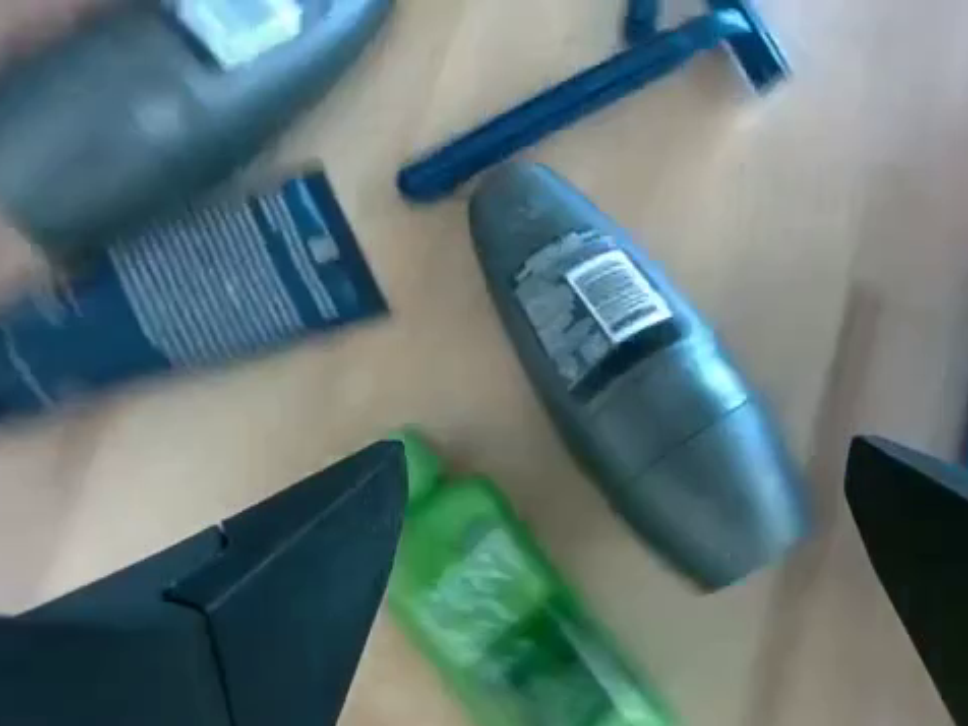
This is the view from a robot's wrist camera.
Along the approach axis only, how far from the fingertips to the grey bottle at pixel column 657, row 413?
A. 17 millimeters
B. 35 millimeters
B

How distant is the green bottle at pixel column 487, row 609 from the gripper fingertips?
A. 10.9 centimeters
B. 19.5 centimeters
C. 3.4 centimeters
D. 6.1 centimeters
D

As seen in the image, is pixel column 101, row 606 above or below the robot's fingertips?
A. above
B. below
B

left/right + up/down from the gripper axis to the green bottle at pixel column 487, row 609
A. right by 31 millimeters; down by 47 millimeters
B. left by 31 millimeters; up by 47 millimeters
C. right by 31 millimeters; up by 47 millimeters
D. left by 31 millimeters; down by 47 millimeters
D

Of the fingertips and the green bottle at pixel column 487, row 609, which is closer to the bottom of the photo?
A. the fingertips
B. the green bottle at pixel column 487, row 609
B

